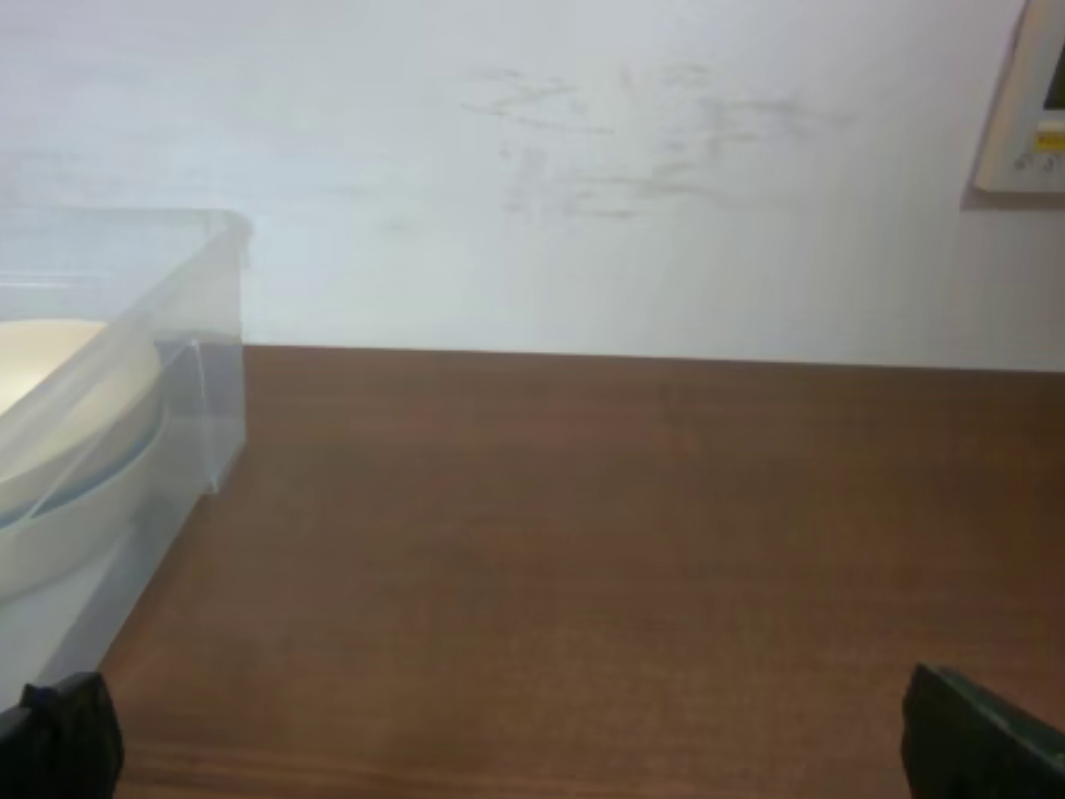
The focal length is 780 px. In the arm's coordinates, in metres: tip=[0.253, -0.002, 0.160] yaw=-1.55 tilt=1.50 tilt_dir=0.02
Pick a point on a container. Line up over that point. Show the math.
Container: pixel (44, 505)
Where the gripper would land: below the picture
Gap right in the picture: about -0.170 m
Gap up in the picture: about 0.178 m
Picture right, in the arm's axes = (cos(yaw), sin(yaw)) = (cos(-1.55), sin(-1.55)) = (0.021, -1.000)
Picture up, in the arm's axes = (-sin(yaw), cos(yaw)) = (1.000, 0.021)
Move = gap right * picture right + gap up * picture up = -0.170 * (0.021, -1.000) + 0.178 * (1.000, 0.021) = (0.174, 0.174) m
Target = tip + move = (0.253, -0.002) + (0.174, 0.174) = (0.427, 0.172) m
Distance to move = sqrt(0.174^2 + 0.174^2) = 0.246 m
Lined up before the move (within 0.02 m)? 0.246 >= 0.02, so no
